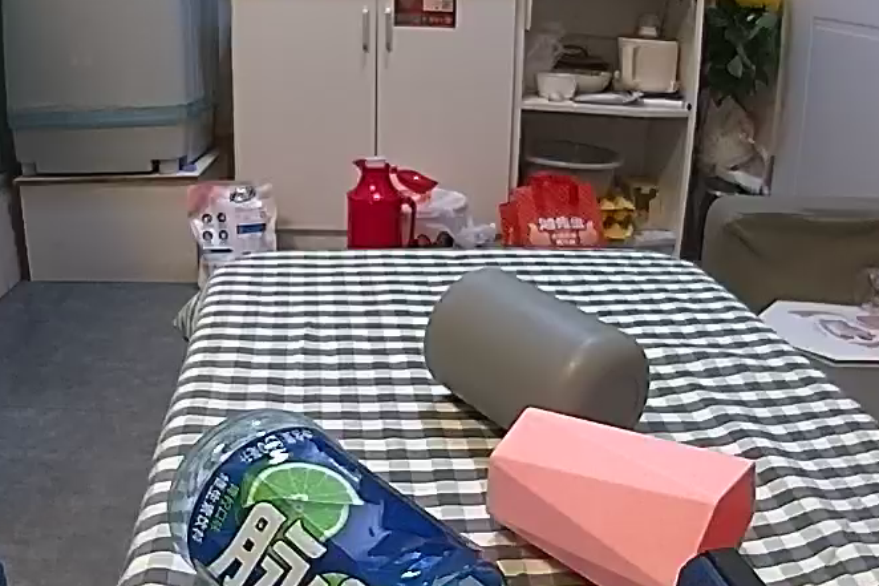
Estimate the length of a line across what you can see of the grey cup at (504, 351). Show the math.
Real size ≈ 11.6 cm
Edge pixels: (431, 315), (639, 419)
Size in the image = √((639 - 431)² + (419 - 315)²) = 233 px
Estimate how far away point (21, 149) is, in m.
1.944
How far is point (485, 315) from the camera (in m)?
0.395
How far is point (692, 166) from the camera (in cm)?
210.7
